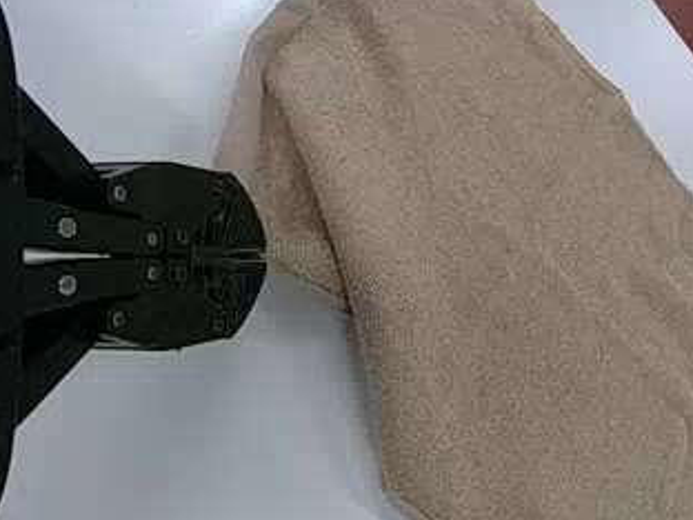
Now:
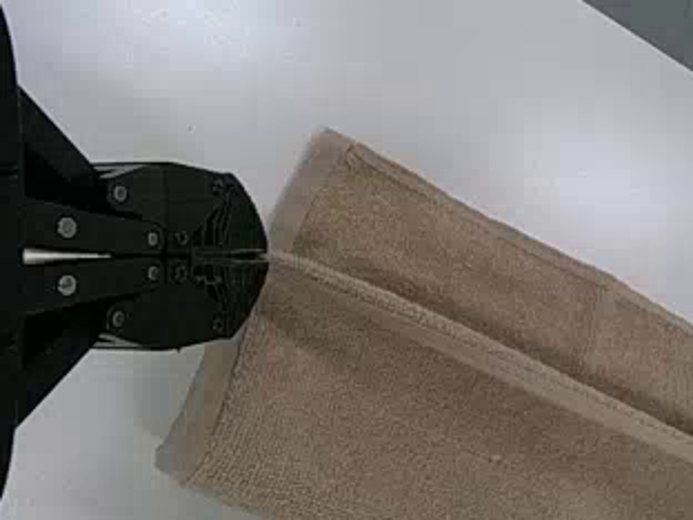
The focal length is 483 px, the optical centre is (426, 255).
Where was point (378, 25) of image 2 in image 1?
out of view
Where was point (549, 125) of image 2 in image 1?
[572, 30]
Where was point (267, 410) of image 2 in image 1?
[277, 66]
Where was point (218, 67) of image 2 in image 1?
out of view
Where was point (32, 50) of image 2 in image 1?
out of view
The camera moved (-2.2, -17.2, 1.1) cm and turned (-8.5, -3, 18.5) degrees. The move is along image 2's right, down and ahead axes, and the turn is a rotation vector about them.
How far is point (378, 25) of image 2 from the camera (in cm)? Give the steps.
Match in image 1: out of view, so can't triangulate
Estimated depth ≈ 29.8 cm
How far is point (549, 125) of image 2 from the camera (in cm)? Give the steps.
Match in image 1: (572, 30)
Lens distortion: small
With the camera's turn undone = (572, 30) rotated by (8.5, 3, -18.5) degrees = (514, -112)
Shift in y = -112 - 125 = -237 px
Pixels from centre = -112 - 255 = -367 px
Depth = (focal length × move down - pixels from centre × move ahead) / shift = (483 × (-17.2) - (-367) × 1.1) / (-237) = (-8307.6 - (-403.7)) / (-237) = -7903.9 / (-237) = 33.3 cm
